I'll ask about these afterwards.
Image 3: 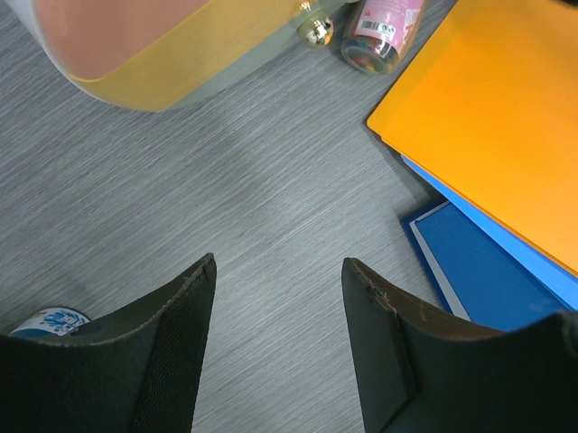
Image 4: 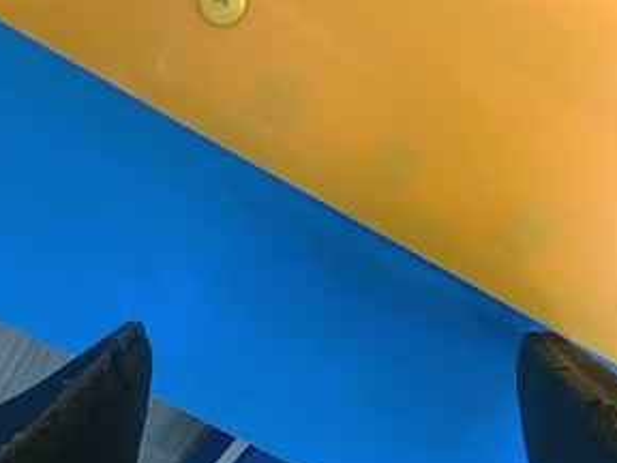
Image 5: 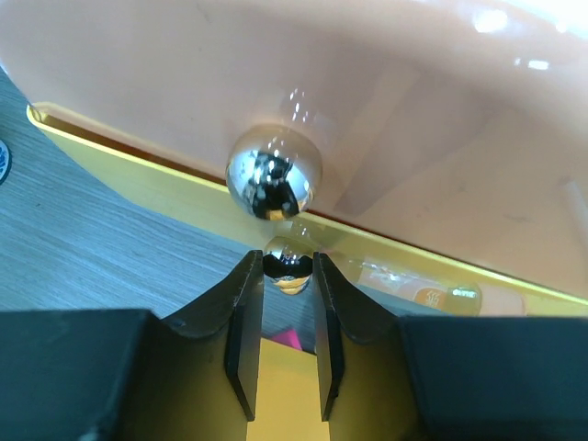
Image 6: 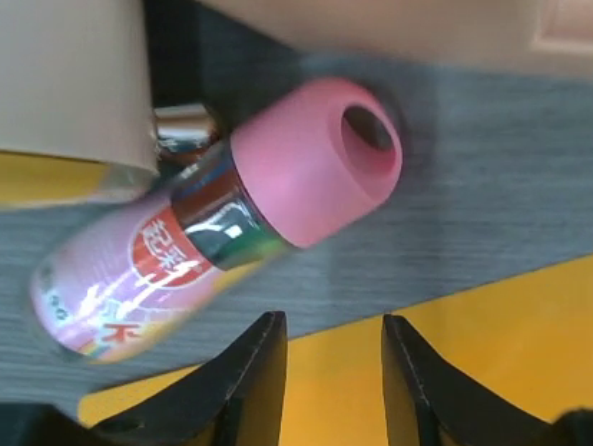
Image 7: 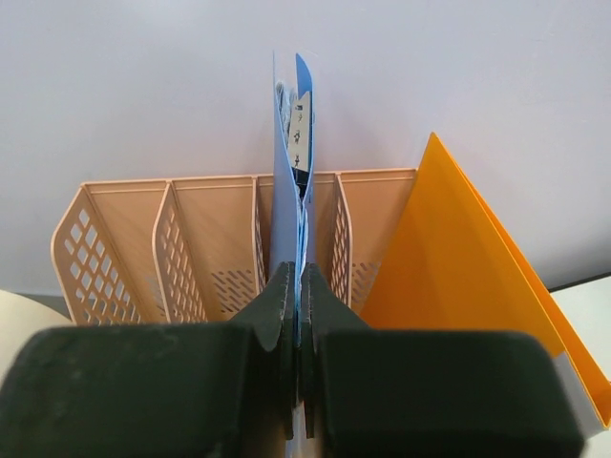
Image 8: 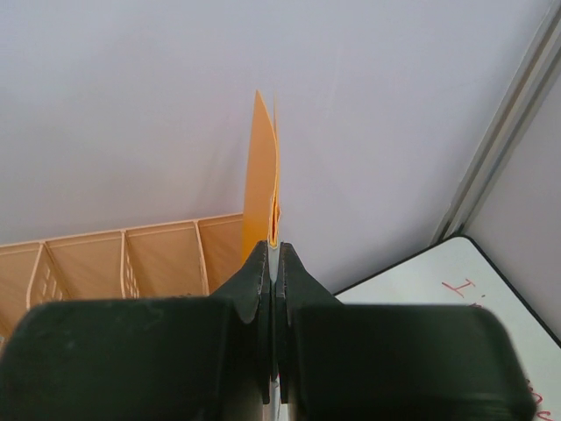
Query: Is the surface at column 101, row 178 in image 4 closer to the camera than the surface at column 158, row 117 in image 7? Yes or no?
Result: Yes
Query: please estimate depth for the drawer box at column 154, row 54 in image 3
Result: 14.3 centimeters
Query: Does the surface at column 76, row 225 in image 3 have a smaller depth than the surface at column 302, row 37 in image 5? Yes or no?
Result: No
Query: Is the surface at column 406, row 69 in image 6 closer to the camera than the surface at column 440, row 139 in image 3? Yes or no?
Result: Yes
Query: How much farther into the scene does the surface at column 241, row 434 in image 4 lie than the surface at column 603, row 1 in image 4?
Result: 4.2 centimeters
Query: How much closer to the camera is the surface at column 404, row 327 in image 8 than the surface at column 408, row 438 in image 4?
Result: 12.5 centimeters
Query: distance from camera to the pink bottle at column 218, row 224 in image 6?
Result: 16.8 centimeters
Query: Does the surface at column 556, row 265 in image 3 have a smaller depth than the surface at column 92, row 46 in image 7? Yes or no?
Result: Yes
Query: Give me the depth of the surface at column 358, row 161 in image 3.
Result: 30.4 centimeters
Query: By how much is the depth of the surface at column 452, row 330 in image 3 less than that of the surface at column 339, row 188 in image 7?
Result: 27.1 centimeters
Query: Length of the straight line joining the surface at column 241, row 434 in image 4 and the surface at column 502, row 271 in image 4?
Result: 6.2 centimeters
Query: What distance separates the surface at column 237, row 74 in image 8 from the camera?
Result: 36.0 centimeters
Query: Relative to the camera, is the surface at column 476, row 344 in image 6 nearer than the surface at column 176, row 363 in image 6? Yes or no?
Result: Yes
